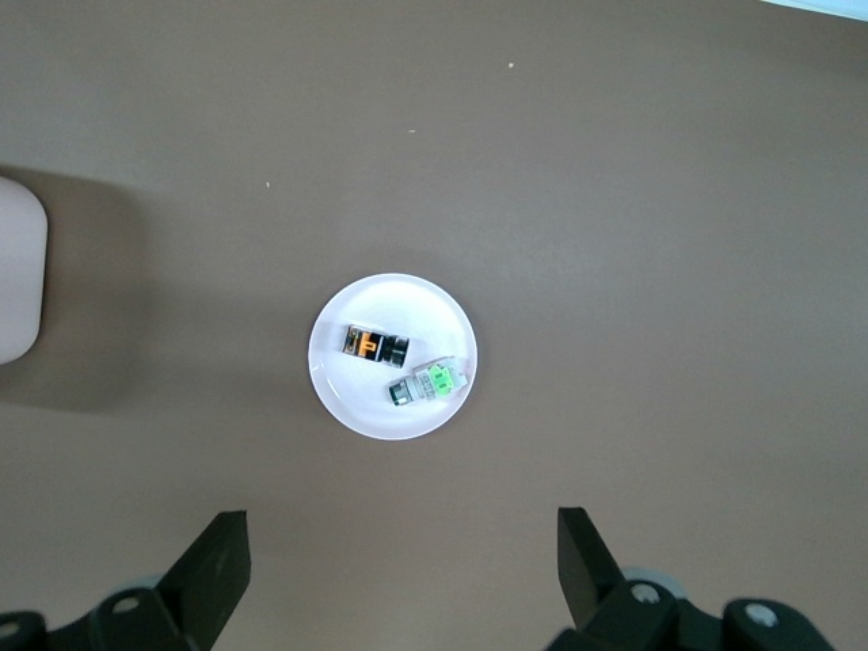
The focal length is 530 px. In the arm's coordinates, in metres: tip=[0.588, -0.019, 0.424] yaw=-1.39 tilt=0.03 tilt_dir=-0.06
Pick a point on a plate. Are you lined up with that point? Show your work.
Plate: pixel (332, 393)
Where the gripper would land: (421, 349)
Gap right in the picture ≈ -0.098 m
Gap up in the picture ≈ -0.047 m
Picture right, in the arm's axes = (cos(yaw), sin(yaw)) = (cos(-1.39), sin(-1.39)) = (0.180, -0.984)
Picture up, in the arm's axes = (-sin(yaw), cos(yaw)) = (0.984, 0.180)
Move = gap right * picture right + gap up * picture up = -0.098 * (0.180, -0.984) + (-0.047) * (0.984, 0.180) = (-0.064, 0.088) m
Goal = tip + move = (0.588, -0.019) + (-0.064, 0.088) = (0.524, 0.069) m
Length of the move = sqrt((-0.064)^2 + 0.088^2) = 0.109 m
Lined up (within 0.02 m)? 0.109 >= 0.02, so no
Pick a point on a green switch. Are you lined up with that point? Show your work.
Green switch: pixel (427, 387)
Where the gripper would land: (421, 349)
Gap right in the picture ≈ 0.007 m
Gap up in the picture ≈ -0.038 m
Picture right, in the arm's axes = (cos(yaw), sin(yaw)) = (cos(-1.39), sin(-1.39)) = (0.180, -0.984)
Picture up, in the arm's axes = (-sin(yaw), cos(yaw)) = (0.984, 0.180)
Move = gap right * picture right + gap up * picture up = 0.007 * (0.180, -0.984) + (-0.038) * (0.984, 0.180) = (-0.036, -0.014) m
Goal = tip + move = (0.588, -0.019) + (-0.036, -0.014) = (0.552, -0.033) m
Length of the move = sqrt((-0.036)^2 + (-0.014)^2) = 0.039 m
Lined up (within 0.02 m)? 0.039 >= 0.02, so no
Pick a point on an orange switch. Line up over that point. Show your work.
Orange switch: pixel (376, 346)
Where the gripper would land: (421, 349)
Gap right in the picture ≈ -0.048 m
Gap up in the picture ≈ 0.007 m
Picture right, in the arm's axes = (cos(yaw), sin(yaw)) = (cos(-1.39), sin(-1.39)) = (0.180, -0.984)
Picture up, in the arm's axes = (-sin(yaw), cos(yaw)) = (0.984, 0.180)
Move = gap right * picture right + gap up * picture up = -0.048 * (0.180, -0.984) + 0.007 * (0.984, 0.180) = (-0.002, 0.048) m
Goal = tip + move = (0.588, -0.019) + (-0.002, 0.048) = (0.586, 0.029) m
Length of the move = sqrt((-0.002)^2 + 0.048^2) = 0.048 m
Already lined up (within 0.02 m)? 0.048 >= 0.02, so no
